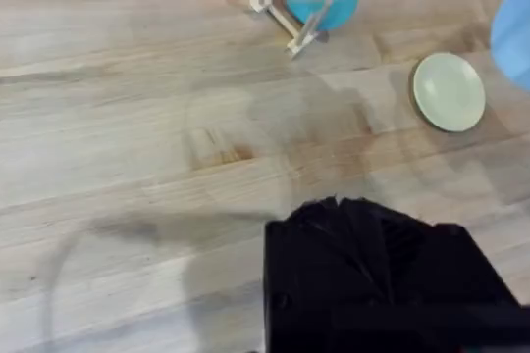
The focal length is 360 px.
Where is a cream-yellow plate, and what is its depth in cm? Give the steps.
Location: (450, 94)
Opposite edges: (426, 58), (472, 127)
Apparent size = √((472 - 426)² + (127 - 58)²) = 83 px
Physical size ≈ 11.5 cm
Depth = focal length × physical size / apparent size = 360 × 11.5 / 83 = 49.9 cm
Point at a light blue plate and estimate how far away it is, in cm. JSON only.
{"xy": [328, 25], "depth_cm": 42.4}
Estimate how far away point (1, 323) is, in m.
0.342
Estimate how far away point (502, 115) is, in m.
0.520
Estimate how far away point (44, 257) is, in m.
0.359
